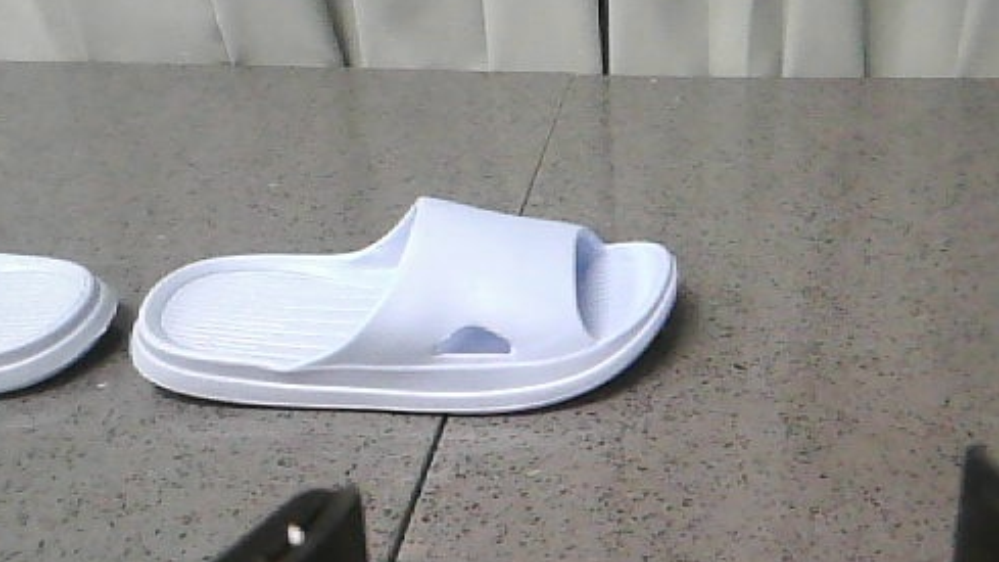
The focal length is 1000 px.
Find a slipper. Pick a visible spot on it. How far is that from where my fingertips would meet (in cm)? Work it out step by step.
Where the fingertips would meet: at (663, 555), depth ≈ 11.7 cm
Slipper: at (477, 311), depth ≈ 41.7 cm
Forward = object depth - fingertip depth = 41.7 - 11.7 = 30.0 cm
Right of the fingertips ≈ -7.0 cm
Down from the fingertips ≈ -1.8 cm
Straight-line distance = √(forward² + right² + down²) = √(30.0² + (-7.0)² + (-1.8)²) = 30.9 cm
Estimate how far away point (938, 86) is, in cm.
72.9
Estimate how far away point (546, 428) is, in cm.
41.7
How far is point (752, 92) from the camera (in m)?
0.722
